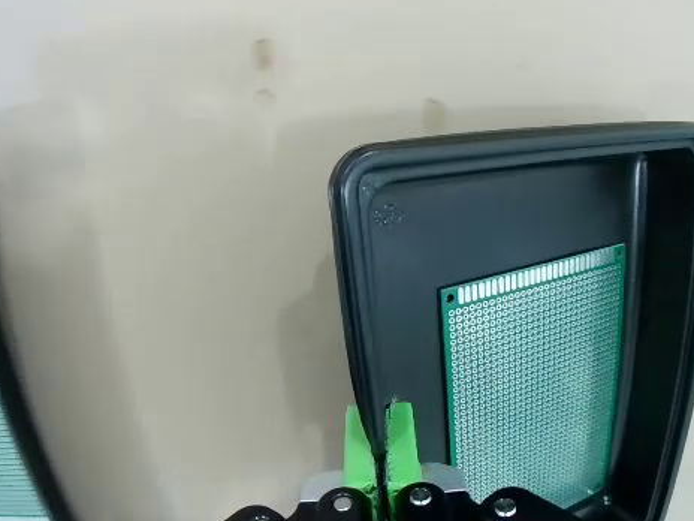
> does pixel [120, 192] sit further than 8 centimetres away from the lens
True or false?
True
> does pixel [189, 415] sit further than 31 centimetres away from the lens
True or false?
False
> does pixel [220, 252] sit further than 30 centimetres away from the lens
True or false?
False
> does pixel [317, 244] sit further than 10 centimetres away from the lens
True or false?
True
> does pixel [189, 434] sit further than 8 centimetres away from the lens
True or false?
True
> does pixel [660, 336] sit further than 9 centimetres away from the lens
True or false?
True
